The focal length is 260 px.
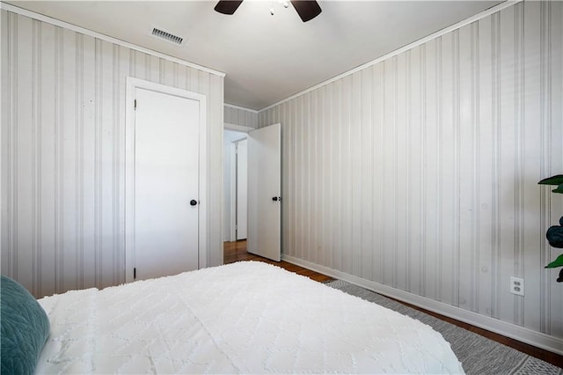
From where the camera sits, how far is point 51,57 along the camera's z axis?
2.20m

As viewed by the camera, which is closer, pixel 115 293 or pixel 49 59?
pixel 115 293

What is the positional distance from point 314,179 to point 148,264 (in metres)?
2.21

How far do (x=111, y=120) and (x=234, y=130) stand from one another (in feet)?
7.17

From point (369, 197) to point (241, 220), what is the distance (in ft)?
11.4

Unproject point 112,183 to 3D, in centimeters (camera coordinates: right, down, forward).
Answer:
(-157, -4, 244)

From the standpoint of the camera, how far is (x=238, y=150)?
18.9 feet

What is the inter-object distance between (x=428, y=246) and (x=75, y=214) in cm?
315

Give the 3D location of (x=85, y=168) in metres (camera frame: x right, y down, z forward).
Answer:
(-1.72, -0.17, 2.32)

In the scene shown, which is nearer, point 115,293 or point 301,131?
point 115,293

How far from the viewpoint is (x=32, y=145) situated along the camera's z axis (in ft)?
6.91

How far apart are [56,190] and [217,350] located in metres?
2.19

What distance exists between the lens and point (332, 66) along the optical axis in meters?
3.00

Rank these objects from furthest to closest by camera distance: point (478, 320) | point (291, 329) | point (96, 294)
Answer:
point (478, 320) → point (96, 294) → point (291, 329)

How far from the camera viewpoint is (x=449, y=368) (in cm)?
92

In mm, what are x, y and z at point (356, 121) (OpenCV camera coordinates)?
(868, -767, 3039)

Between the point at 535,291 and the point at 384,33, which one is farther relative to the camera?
the point at 384,33

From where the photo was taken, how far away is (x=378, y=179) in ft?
9.24

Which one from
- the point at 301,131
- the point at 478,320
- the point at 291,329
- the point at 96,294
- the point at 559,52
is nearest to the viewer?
the point at 291,329

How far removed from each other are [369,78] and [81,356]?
314 cm

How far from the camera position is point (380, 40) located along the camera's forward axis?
2486 mm

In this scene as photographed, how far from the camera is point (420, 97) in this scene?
2.48 metres

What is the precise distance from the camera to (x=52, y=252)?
7.09 ft
